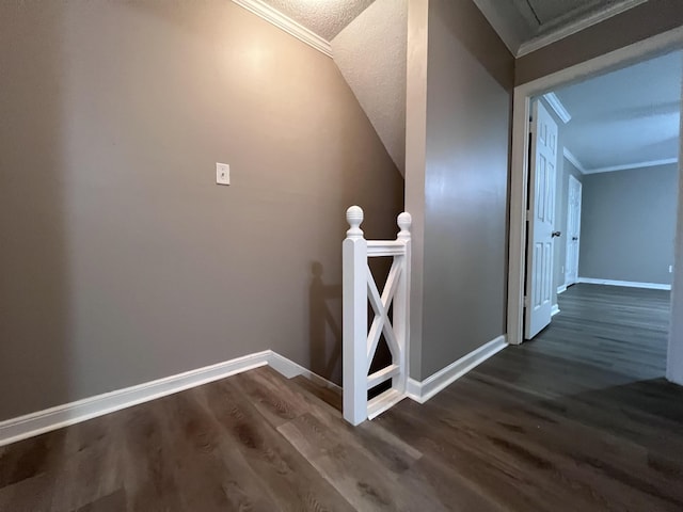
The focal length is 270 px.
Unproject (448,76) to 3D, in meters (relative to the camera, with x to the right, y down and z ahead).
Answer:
(0.60, -1.01, 1.54)

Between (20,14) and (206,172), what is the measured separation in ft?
2.70

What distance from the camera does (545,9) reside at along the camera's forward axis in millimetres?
1881

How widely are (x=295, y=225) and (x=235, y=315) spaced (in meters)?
0.69

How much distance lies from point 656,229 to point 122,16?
8.04m

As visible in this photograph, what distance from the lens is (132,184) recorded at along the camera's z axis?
1.30 metres

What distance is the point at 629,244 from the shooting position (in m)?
5.48

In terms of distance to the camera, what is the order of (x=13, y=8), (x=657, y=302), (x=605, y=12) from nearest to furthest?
(x=13, y=8)
(x=605, y=12)
(x=657, y=302)

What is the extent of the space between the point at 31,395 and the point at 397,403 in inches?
62.0

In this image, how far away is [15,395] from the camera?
1.08 meters

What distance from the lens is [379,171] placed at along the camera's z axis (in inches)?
98.9

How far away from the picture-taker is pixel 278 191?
1.79 metres

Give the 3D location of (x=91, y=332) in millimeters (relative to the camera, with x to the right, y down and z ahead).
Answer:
(-1112, 339, 1217)

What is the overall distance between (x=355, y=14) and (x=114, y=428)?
2.61 metres

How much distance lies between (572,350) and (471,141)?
1.75 metres

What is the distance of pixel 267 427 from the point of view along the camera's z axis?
3.74 ft

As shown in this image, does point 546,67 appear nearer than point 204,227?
No

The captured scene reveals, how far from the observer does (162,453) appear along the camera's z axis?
0.99m

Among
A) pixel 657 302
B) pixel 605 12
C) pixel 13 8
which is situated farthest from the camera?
pixel 657 302

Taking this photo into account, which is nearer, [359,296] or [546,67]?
[359,296]

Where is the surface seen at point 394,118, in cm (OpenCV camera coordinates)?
(44, -113, 226)

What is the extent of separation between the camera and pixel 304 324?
196cm

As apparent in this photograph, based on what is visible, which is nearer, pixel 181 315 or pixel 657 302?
pixel 181 315
